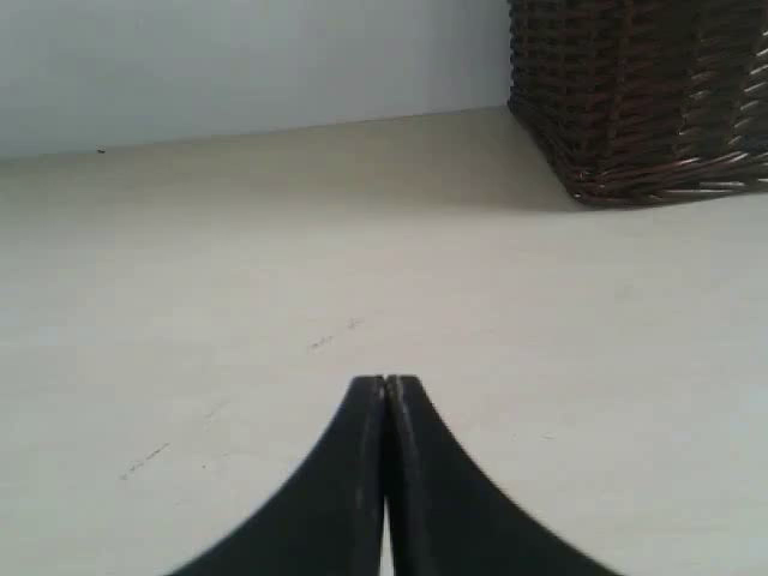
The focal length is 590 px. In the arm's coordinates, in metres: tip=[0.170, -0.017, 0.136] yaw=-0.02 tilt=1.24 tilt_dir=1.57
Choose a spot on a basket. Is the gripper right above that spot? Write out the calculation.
Basket: pixel (648, 97)
Where the gripper would land: below the picture
Offset right in the picture ≈ 0.177 m
Offset up in the picture ≈ 0.317 m
Picture right, in the arm's axes = (cos(yaw), sin(yaw)) = (cos(-0.02), sin(-0.02)) = (1.000, -0.020)
Picture up, in the arm's axes = (-sin(yaw), cos(yaw)) = (0.020, 1.000)
Move = offset right * picture right + offset up * picture up = 0.177 * (1.000, -0.020) + 0.317 * (0.020, 1.000) = (0.183, 0.313) m
Goal = tip + move = (0.170, -0.017) + (0.183, 0.313) = (0.353, 0.296) m
Distance to move = sqrt(0.183^2 + 0.313^2) = 0.363 m
Lined up (within 0.02 m)? 0.363 >= 0.02, so no
